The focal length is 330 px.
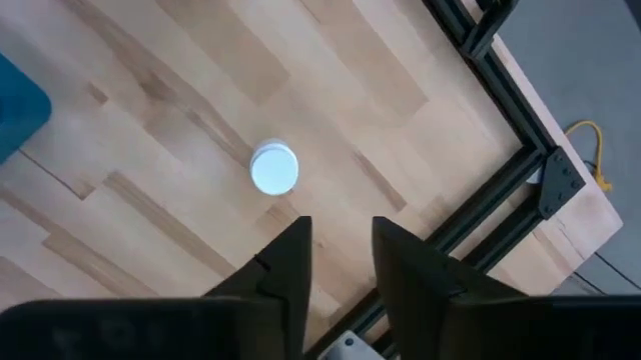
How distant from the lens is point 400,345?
0.083 metres

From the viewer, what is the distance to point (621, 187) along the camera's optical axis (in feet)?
4.620

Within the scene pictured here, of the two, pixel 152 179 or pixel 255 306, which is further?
pixel 152 179

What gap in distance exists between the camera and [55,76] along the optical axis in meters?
0.273

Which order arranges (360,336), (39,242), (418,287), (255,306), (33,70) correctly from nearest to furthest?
(255,306) → (418,287) → (33,70) → (39,242) → (360,336)

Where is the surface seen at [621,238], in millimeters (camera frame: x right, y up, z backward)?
(1382, -281, -1467)

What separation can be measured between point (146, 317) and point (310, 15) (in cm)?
31.0

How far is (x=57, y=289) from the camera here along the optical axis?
31.2 centimetres

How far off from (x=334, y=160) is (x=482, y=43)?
0.173 metres

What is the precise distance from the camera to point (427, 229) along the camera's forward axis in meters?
0.372

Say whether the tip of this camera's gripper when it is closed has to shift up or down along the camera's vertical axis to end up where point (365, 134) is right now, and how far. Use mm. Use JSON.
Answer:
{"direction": "up", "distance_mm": 62}

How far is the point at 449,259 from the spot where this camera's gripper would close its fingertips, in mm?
40

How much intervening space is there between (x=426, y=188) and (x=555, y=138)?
158 millimetres

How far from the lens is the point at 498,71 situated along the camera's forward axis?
0.318 meters

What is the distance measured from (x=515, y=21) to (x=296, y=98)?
4.009ft

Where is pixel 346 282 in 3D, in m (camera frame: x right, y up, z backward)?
(0.031, -0.119, -0.368)

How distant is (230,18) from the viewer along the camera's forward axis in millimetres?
291

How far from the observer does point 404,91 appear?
1.074 feet

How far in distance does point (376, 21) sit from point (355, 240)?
8.81 inches

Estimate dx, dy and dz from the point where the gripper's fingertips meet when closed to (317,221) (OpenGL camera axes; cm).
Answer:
(-1.1, -2.9, -23.6)

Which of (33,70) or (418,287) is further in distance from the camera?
(33,70)

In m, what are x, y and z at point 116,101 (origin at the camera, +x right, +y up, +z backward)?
(-0.179, 0.067, -0.286)

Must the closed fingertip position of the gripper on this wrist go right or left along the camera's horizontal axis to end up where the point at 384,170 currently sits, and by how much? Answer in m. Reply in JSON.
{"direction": "right", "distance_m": 0.059}

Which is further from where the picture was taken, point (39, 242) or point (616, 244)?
point (616, 244)

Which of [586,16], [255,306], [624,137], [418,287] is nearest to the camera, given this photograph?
[255,306]

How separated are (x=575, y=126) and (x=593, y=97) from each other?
0.453 feet

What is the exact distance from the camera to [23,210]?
11.51 inches
